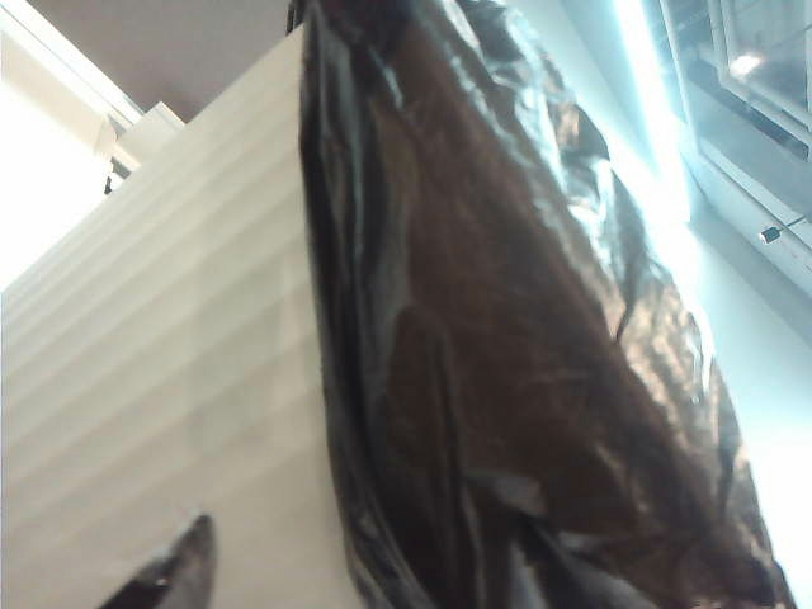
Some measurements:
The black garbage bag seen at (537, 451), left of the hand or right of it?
right
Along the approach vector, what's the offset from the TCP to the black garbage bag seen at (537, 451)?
around 0.6 centimetres
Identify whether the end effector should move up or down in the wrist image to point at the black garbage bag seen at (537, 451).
up
